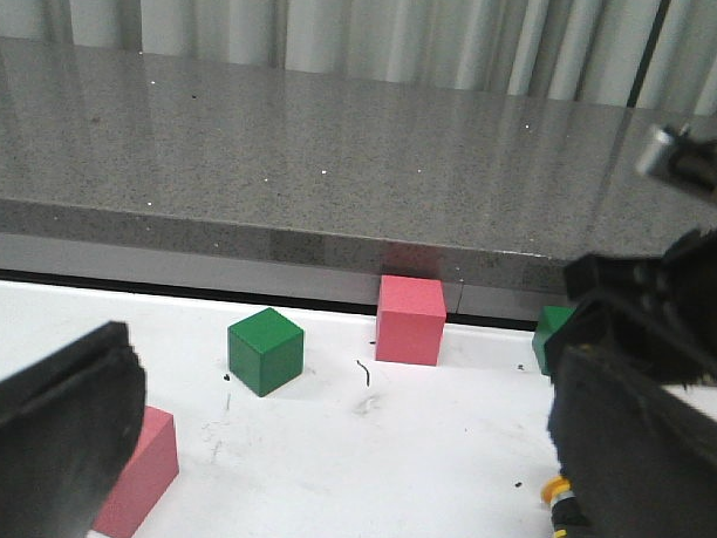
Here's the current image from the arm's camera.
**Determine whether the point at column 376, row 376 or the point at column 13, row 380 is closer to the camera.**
point at column 13, row 380

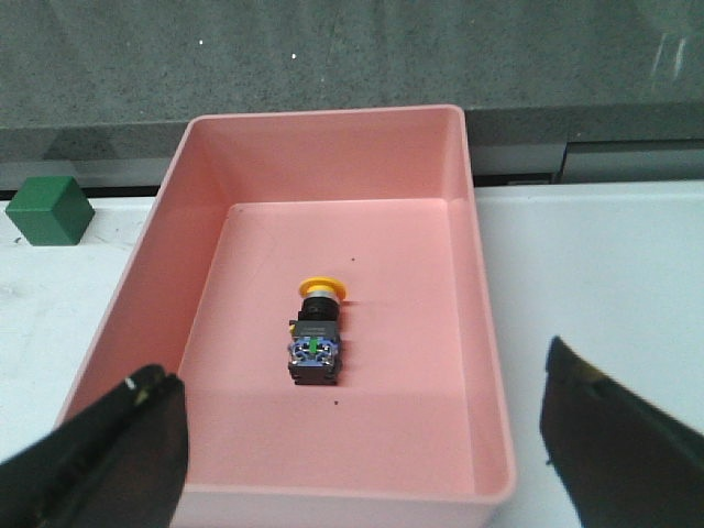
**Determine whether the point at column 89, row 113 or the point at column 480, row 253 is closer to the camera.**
point at column 480, row 253

